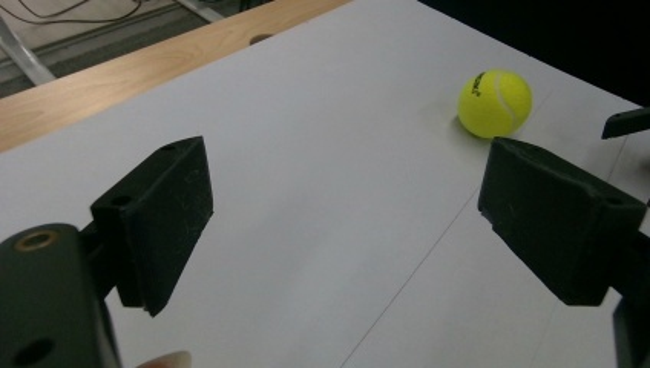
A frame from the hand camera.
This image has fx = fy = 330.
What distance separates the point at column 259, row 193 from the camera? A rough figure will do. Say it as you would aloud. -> Two hundred seventy-one millimetres
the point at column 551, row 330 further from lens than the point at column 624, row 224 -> Yes
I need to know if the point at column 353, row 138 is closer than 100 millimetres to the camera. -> No
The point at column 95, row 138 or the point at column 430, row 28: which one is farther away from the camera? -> The point at column 430, row 28
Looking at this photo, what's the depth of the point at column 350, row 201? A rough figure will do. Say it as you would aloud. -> Two hundred seventy-six millimetres
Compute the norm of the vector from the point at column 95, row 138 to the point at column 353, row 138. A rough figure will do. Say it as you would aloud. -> Two hundred thirty millimetres
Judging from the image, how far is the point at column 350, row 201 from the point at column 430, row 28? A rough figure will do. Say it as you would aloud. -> Three hundred forty-six millimetres
